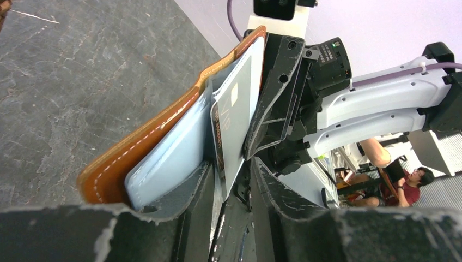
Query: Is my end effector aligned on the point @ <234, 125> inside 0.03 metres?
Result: Yes
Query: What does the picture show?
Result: A robot gripper is close to a brown-edged item with a pale flat piece, with another robot arm and a seated person behind.
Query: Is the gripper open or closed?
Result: It looks mostly closed.
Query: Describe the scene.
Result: A wrist camera looks past dark gripper fingers at a brown-edged item with a pale, flat piece against it, above a dark grey surface. A white and black robot arm stands on the right against a light background. Beyond it, a person in a red top is sitting in the background.
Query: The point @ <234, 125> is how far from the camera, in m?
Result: 0.151
